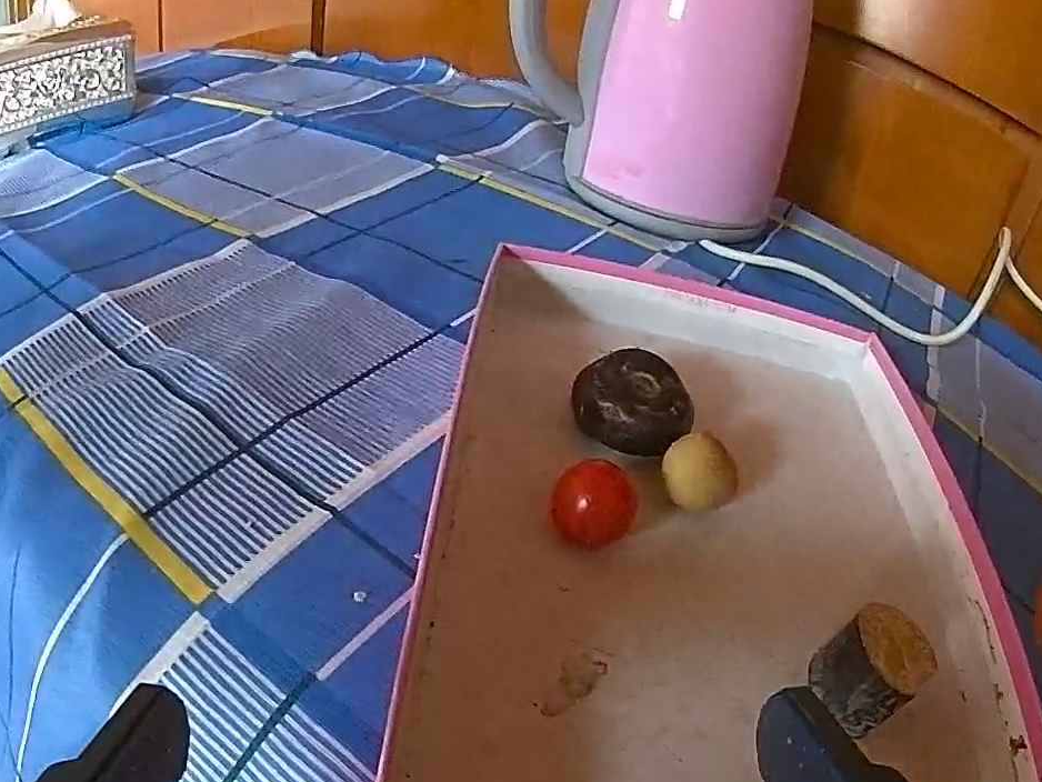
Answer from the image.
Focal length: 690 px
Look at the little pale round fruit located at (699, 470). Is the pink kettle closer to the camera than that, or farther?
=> Farther
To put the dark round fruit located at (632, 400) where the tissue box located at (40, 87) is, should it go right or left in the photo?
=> Left
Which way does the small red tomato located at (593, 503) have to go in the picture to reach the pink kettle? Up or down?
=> Up
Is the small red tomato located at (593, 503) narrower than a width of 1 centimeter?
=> Nope
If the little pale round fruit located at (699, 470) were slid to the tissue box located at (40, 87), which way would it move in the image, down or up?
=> Up
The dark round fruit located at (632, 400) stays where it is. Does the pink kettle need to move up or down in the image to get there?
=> Down
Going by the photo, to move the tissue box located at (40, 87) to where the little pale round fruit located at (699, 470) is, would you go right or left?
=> Right
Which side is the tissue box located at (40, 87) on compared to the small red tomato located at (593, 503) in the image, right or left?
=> Left
